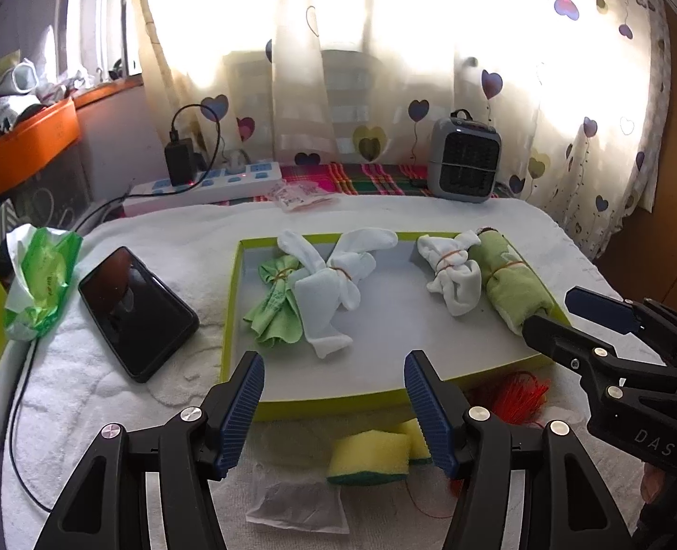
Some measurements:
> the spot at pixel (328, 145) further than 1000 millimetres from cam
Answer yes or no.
no
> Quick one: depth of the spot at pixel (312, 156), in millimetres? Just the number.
489
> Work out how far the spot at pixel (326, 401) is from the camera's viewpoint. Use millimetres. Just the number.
149
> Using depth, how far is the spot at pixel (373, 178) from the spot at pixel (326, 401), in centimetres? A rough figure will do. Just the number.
41
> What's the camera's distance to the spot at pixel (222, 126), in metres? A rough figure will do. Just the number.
0.39
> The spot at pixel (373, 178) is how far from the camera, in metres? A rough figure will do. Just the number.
0.48
